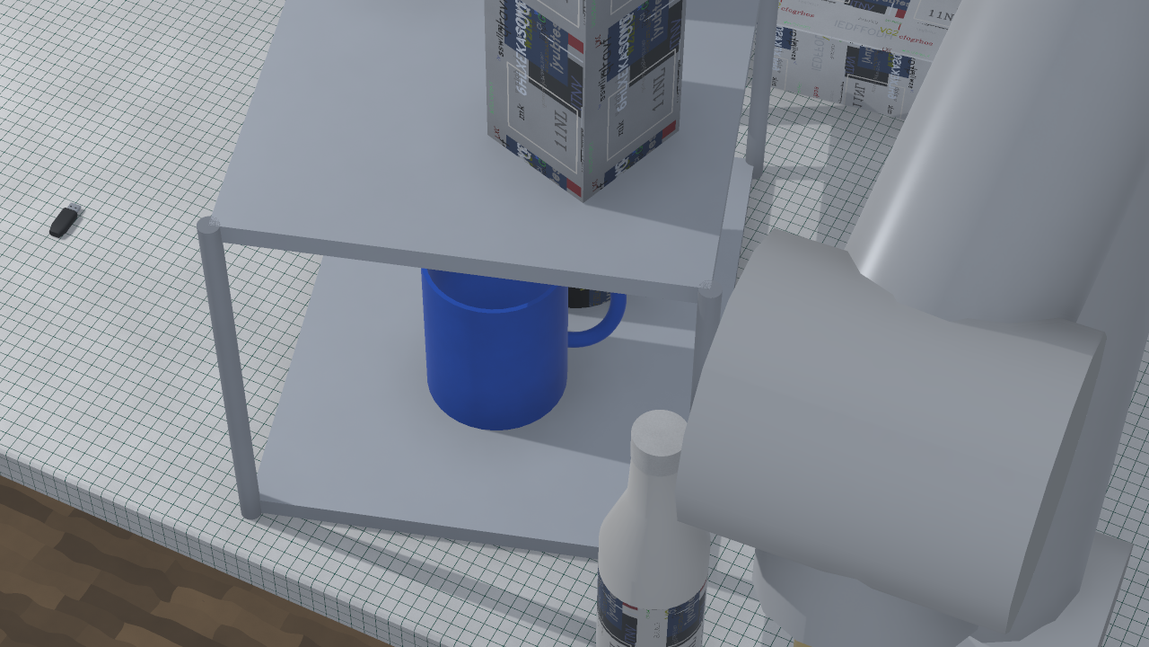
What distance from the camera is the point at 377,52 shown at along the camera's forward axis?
1.430 m

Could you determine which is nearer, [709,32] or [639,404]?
[709,32]

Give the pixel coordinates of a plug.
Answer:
(65,220)

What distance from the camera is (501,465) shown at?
1551 mm

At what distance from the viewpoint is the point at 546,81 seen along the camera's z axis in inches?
51.73

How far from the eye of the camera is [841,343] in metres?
0.840

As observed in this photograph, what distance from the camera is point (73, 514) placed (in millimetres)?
2428

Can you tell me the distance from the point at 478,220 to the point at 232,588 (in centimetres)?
110.3

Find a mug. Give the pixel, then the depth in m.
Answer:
(501,346), 1.506 m

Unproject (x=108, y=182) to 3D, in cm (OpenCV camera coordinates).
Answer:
(-31.5, -9.5, 171.7)

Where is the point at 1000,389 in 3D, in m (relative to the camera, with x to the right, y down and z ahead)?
(0.138, 0.021, 0.827)

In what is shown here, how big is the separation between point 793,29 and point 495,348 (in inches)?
14.49

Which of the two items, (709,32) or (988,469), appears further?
(709,32)

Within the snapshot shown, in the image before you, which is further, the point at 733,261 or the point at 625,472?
the point at 733,261

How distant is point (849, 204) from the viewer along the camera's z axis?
1709mm

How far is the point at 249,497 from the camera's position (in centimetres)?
152.1

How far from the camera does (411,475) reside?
154.5 centimetres

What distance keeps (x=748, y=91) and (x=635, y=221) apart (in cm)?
45.1

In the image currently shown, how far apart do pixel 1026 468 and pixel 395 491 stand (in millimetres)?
764
